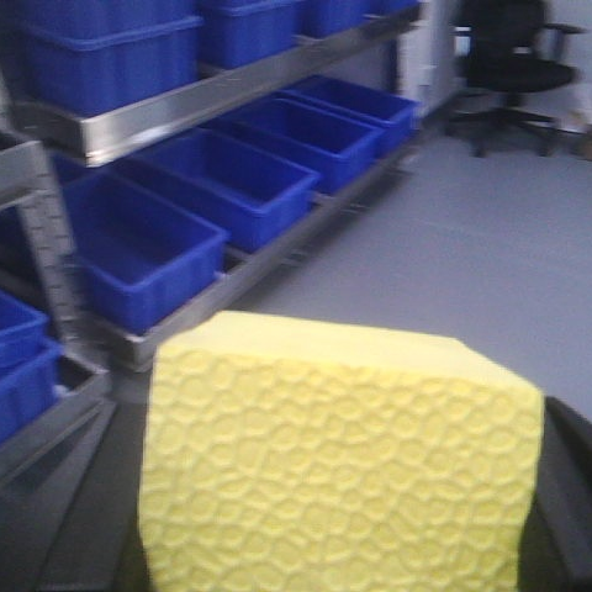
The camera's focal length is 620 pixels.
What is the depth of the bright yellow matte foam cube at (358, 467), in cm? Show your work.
True span ~ 5.5 cm
Opposite edges: (146, 446), (534, 486)
Span in pixels = sqrt((534 - 146)**2 + (486 - 446)**2) = 390 px
Distance = focal length * true span / span in pixels = 620 * 5.5 / 390 = 8.7 cm
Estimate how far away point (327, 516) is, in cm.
8.7
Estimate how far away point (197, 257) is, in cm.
163.4
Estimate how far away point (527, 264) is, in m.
2.238
